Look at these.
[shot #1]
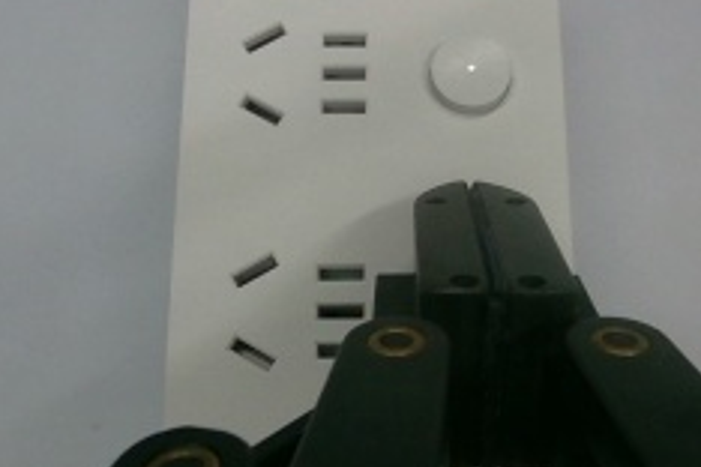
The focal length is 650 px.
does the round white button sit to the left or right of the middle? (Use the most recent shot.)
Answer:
right
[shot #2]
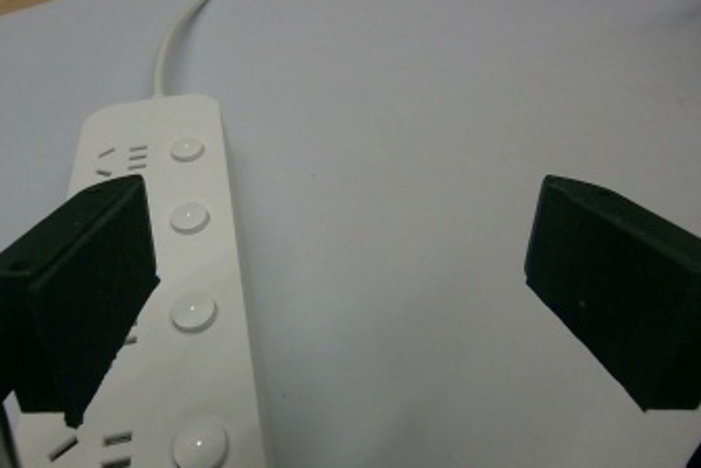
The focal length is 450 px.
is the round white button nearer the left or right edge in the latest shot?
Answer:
left
